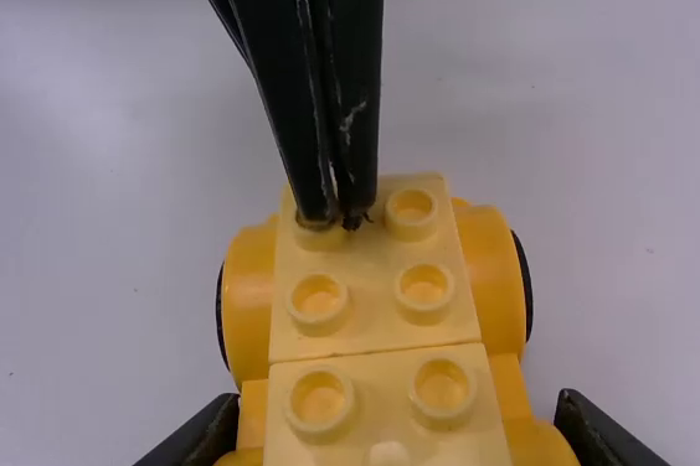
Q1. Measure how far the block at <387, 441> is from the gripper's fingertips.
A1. 3.1 centimeters

